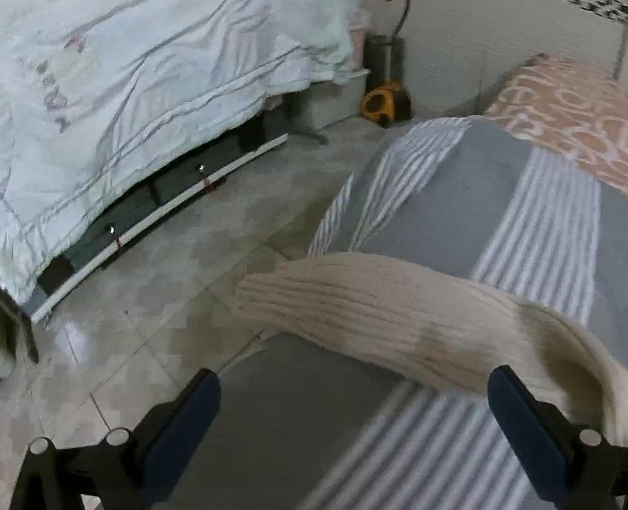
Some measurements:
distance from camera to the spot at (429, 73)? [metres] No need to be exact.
2.08 metres
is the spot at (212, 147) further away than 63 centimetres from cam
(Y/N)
Y
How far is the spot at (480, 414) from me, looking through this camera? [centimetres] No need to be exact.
13 centimetres
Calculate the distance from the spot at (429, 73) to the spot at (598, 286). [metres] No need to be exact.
2.46 metres
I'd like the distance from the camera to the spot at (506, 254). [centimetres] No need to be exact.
20 centimetres
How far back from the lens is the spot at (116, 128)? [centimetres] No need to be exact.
89 centimetres
